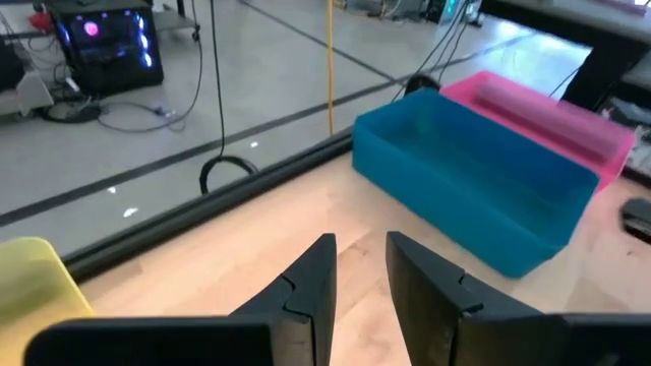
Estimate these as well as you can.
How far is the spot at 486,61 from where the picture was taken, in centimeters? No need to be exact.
around 323 centimeters

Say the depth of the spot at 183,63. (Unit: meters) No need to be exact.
around 2.48 meters

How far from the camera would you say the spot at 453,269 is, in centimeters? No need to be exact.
around 8 centimeters

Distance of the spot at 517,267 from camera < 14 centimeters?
nope

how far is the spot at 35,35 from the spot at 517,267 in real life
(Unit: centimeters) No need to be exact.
around 261 centimeters

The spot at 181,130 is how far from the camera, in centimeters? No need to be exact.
around 187 centimeters

